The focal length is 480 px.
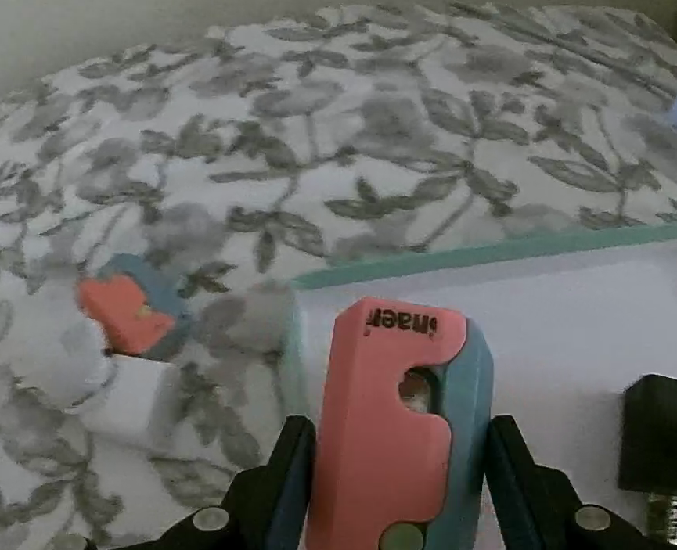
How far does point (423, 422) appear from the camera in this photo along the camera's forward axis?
0.10m

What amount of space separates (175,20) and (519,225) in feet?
1.42

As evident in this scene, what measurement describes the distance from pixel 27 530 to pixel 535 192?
37.1 centimetres

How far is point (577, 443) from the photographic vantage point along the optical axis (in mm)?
198

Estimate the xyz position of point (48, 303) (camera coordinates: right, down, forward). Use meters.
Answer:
(-0.196, 0.016, 0.281)

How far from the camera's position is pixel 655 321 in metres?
0.23

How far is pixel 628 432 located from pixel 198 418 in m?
0.21

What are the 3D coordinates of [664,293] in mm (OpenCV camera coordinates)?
(189, 8, 234)

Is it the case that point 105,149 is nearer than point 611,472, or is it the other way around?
point 611,472

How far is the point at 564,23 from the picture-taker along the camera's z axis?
40.7 centimetres

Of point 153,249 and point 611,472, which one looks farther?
point 153,249

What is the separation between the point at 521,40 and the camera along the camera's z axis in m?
0.39

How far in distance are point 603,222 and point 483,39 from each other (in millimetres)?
222

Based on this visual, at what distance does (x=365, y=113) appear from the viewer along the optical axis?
1.084 ft

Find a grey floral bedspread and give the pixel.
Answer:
[163, 176]

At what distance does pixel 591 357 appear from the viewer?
220mm

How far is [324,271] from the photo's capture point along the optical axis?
0.23 metres

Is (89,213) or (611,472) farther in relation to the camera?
(89,213)
